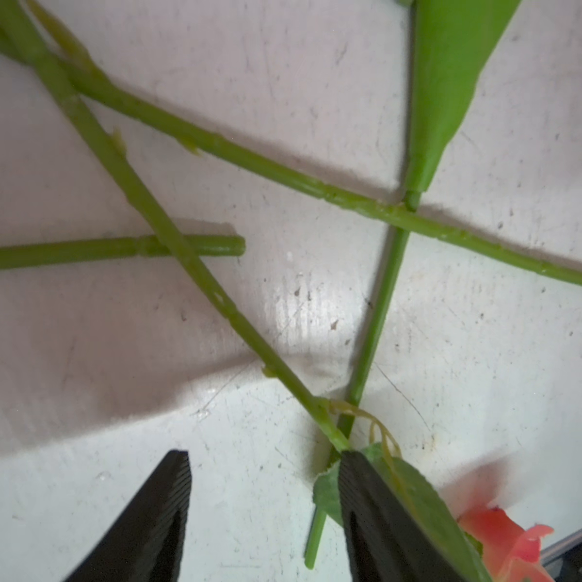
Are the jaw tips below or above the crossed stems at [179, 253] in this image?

below

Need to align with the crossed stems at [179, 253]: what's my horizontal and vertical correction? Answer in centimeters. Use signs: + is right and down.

(-2.3, -5.6)

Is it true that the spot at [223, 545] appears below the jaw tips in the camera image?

yes

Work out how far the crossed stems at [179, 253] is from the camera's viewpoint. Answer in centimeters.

8.8

